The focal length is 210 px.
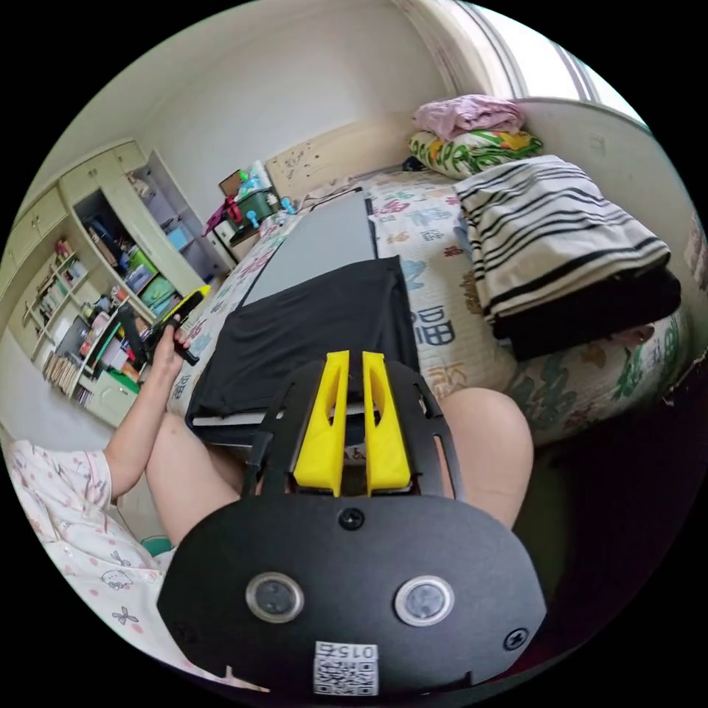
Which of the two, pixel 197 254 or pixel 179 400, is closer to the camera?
pixel 179 400

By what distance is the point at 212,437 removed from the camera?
0.581 metres

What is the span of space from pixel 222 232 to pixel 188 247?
137.9cm

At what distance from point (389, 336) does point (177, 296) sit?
15.073 feet

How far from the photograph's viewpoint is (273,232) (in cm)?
215.4

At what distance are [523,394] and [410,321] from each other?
13.89 inches

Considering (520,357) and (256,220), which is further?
(256,220)

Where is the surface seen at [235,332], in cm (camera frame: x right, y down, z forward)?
(-51.3, -11.7, 80.9)

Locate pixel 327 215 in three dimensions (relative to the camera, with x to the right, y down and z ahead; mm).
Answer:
(-246, -1262, 1578)

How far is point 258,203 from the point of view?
2.608m

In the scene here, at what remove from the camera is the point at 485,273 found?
1.308 feet

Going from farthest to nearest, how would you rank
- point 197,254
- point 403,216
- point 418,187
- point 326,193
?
1. point 197,254
2. point 326,193
3. point 418,187
4. point 403,216

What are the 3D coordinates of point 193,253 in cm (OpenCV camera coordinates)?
(-354.0, -232.2, 341.4)

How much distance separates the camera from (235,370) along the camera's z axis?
670 mm

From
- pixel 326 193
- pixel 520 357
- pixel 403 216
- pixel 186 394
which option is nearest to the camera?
pixel 520 357

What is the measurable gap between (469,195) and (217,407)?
3.546 ft

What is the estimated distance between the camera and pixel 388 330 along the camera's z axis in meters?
0.559

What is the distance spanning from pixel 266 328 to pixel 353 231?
2.541ft

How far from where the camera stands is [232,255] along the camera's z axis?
10.404 ft

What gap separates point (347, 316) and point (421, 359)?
0.255 m

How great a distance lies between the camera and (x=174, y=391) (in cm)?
84.5

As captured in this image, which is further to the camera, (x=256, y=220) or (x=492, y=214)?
(x=256, y=220)

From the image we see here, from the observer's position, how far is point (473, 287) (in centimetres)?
55.2
